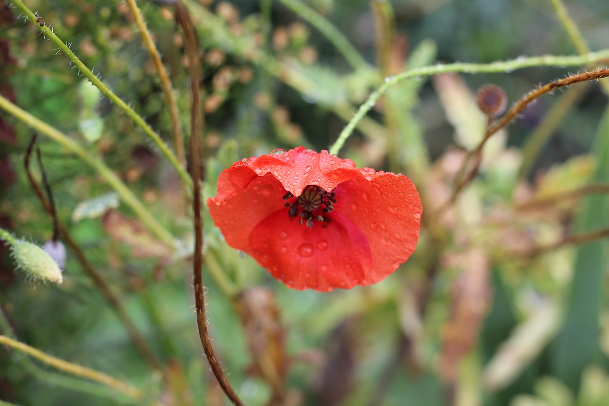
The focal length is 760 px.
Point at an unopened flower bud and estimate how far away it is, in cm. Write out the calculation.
Position in the image: (36, 262)
Edge pixels: (12, 245), (62, 281)
Apparent size = sqrt((62 - 12)**2 + (281 - 245)**2) = 62 px
True size ~ 1.7 cm
Distance = focal length * true size / apparent size = 760 * 1.7 / 62 = 20.8 cm
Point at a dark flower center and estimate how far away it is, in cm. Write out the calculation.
Position in the image: (310, 204)
Edge pixels: (285, 206), (335, 202)
Apparent size = sqrt((335 - 285)**2 + (206 - 202)**2) = 50 px
True size ~ 1.6 cm
Distance = focal length * true size / apparent size = 760 * 1.6 / 50 = 24.3 cm
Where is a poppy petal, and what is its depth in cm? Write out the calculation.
Position in the image: (312, 252)
Edge pixels: (250, 240), (371, 262)
Apparent size = sqrt((371 - 250)**2 + (262 - 240)**2) = 123 px
True size ~ 3.7 cm
Distance = focal length * true size / apparent size = 760 * 3.7 / 123 = 22.9 cm
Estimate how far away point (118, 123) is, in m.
0.315
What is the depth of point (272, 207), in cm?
23.3
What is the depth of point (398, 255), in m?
0.218
